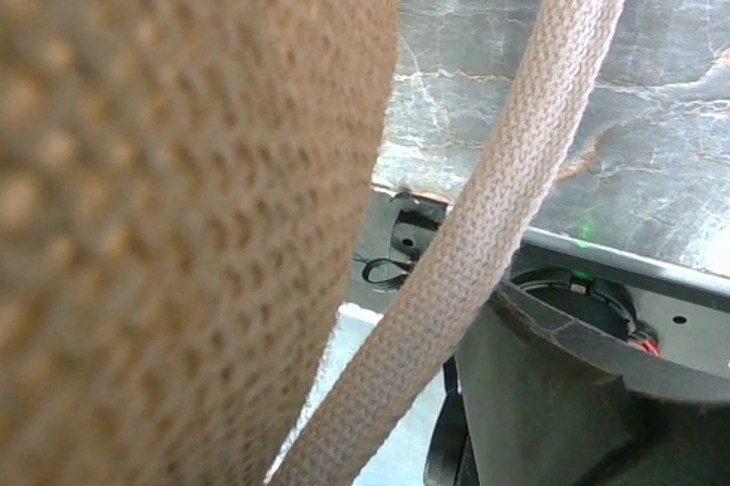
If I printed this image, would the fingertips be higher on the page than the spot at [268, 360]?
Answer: Yes.
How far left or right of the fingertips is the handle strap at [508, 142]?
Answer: Roughly 33 mm right for the handle strap at [508, 142].
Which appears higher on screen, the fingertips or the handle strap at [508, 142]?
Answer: The handle strap at [508, 142] is higher in the photo.
